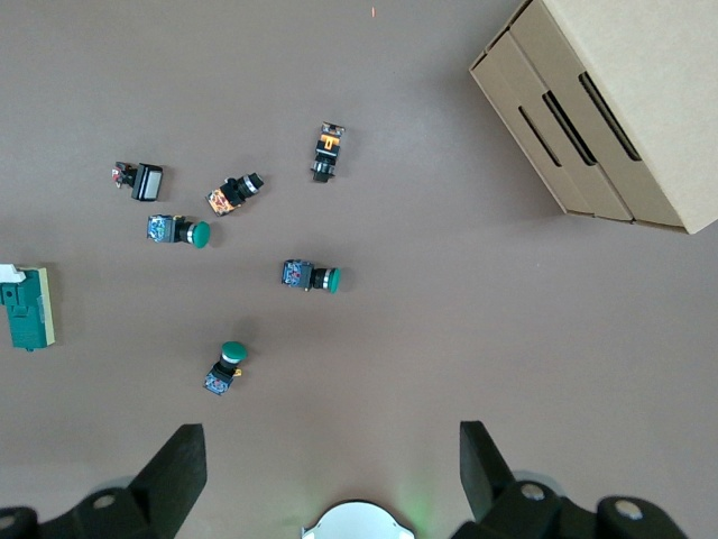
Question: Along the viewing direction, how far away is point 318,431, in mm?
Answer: The camera is 691 mm from point 318,431.

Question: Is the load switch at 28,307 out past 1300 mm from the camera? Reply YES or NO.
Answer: NO.

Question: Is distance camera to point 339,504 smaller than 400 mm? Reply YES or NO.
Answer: NO.

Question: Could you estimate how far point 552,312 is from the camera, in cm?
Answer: I'd say 64.2 cm.

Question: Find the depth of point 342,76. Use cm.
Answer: It's about 58.4 cm away.

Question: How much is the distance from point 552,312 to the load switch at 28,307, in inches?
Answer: roughly 30.3 in

